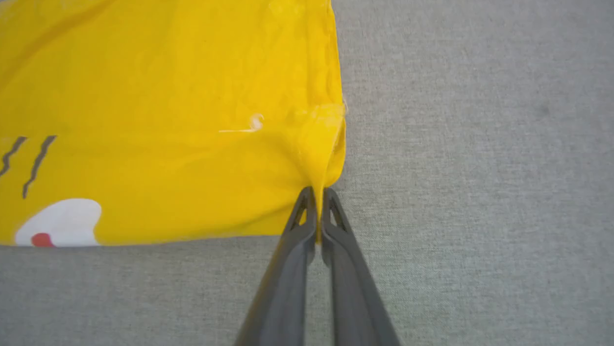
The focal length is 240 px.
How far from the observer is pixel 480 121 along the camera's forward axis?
5.79 inches

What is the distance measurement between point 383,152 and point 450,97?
58 millimetres

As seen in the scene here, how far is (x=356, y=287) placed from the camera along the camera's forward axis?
0.060 metres

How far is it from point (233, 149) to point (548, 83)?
209mm

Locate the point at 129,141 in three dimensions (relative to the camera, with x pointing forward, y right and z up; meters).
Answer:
(0.163, -0.120, 0.022)

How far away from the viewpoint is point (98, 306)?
14.2 cm

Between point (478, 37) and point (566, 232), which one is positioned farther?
point (478, 37)

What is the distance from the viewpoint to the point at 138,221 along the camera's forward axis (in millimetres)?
146

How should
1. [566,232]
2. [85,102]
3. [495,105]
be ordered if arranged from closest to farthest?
[566,232] < [495,105] < [85,102]

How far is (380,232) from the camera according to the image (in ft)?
0.442

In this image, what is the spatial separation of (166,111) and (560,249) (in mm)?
256

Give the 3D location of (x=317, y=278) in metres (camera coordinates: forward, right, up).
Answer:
(0.127, 0.006, -0.055)

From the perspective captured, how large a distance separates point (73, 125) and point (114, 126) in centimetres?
3.7

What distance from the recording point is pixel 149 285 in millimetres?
142

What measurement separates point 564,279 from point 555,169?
0.200 feet

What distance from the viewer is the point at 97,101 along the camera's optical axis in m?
0.181

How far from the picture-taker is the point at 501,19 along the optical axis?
0.170m

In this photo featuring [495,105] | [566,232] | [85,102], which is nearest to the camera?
[566,232]

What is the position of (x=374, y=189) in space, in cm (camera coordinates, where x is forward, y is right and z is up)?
(14.1, 3.9, -1.0)

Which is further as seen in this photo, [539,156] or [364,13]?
[364,13]

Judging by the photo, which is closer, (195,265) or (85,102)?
(195,265)

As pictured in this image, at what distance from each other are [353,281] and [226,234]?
100 mm

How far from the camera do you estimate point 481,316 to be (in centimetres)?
12.1
